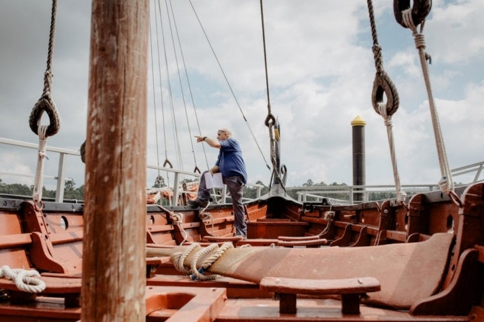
Query: How much more distant from the viewpoint is the spot at (74, 240) than the hanging rope at pixel (434, 115)? Answer in m. Reply in plain English.
Result: Around 1.6 metres, I think.
Query: Report the point-to-point distance between the rope coil on deck at pixel (196, 257) and the rope loop at pixel (386, 90). Answer in m. Reply in plain English.
Result: The distance is about 2.1 metres.
Query: Compute the depth difference, the rope coil on deck at pixel (196, 257) minus the spot at (126, 177). Answer in m. Reply in plain English.
Result: It's 1.6 metres farther away.
Query: Camera distance of the rope loop at pixel (386, 90)? Answer in m. Reply in plain English.
Result: 4.8 metres or so.
Query: The spot at (125, 72) or the spot at (363, 266): which one is nearer the camera? Reply in plain English.
Result: The spot at (125, 72) is in front.
Query: what is distance between the spot at (74, 240) and the hanging rope at pixel (434, 115)
Answer in m. Reply in plain English.
Result: It comes to 3.7 metres.
Query: how far between the spot at (363, 266) and the spot at (125, 72)
Answer in m. Reply in plain English.
Result: They're about 2.3 metres apart.
